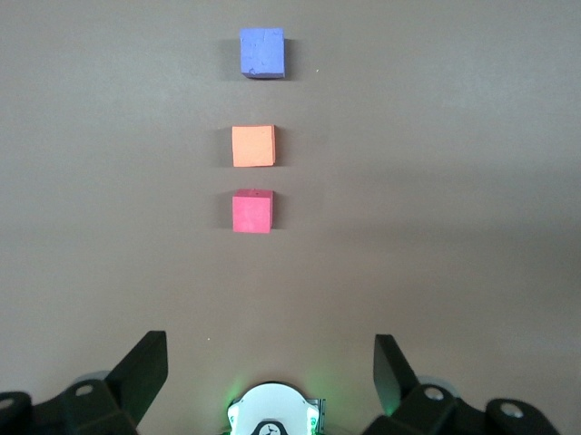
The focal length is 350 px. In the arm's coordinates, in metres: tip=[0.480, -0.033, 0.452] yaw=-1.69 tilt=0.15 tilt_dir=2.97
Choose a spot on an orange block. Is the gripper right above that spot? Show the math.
Orange block: at (253, 145)
Where the gripper would land: (289, 194)
Gap right in the picture ≈ -0.051 m
Gap up in the picture ≈ 0.087 m
Picture right, in the arm's axes = (cos(yaw), sin(yaw)) = (cos(-1.69), sin(-1.69)) = (-0.119, -0.993)
Picture up, in the arm's axes = (-sin(yaw), cos(yaw)) = (0.993, -0.119)
Move = gap right × picture right + gap up × picture up = -0.051 × (-0.119, -0.993) + 0.087 × (0.993, -0.119) = (0.092, 0.040) m
New position = tip + move = (0.480, -0.033) + (0.092, 0.040) = (0.572, 0.007) m
Distance to move = √(0.092² + 0.040²) = 0.100 m
Lined up (within 0.02 m)? 0.100 ≥ 0.02, so no
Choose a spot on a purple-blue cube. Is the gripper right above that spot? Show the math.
Purple-blue cube: at (261, 52)
Where the gripper would land: (289, 194)
Gap right in the picture ≈ -0.034 m
Gap up in the picture ≈ 0.216 m
Picture right, in the arm's axes = (cos(yaw), sin(yaw)) = (cos(-1.69), sin(-1.69)) = (-0.119, -0.993)
Picture up, in the arm's axes = (-sin(yaw), cos(yaw)) = (0.993, -0.119)
Move = gap right × picture right + gap up × picture up = -0.034 × (-0.119, -0.993) + 0.216 × (0.993, -0.119) = (0.219, 0.008) m
New position = tip + move = (0.480, -0.033) + (0.219, 0.008) = (0.699, -0.025) m
Distance to move = √(0.219² + 0.008²) = 0.219 m
Lined up (within 0.02 m)? 0.219 ≥ 0.02, so no
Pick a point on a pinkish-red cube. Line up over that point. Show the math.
Pinkish-red cube: at (253, 211)
Where the gripper would land: (289, 194)
Gap right in the picture ≈ -0.055 m
Gap up in the picture ≈ -0.017 m
Picture right, in the arm's axes = (cos(yaw), sin(yaw)) = (cos(-1.69), sin(-1.69)) = (-0.119, -0.993)
Picture up, in the arm's axes = (-sin(yaw), cos(yaw)) = (0.993, -0.119)
Move = gap right × picture right + gap up × picture up = -0.055 × (-0.119, -0.993) + (-0.017) × (0.993, -0.119) = (-0.010, 0.057) m
New position = tip + move = (0.480, -0.033) + (-0.010, 0.057) = (0.470, 0.024) m
Distance to move = √((-0.010)² + 0.057²) = 0.058 m
Lined up to begin with (within 0.02 m)? 0.058 ≥ 0.02, so no
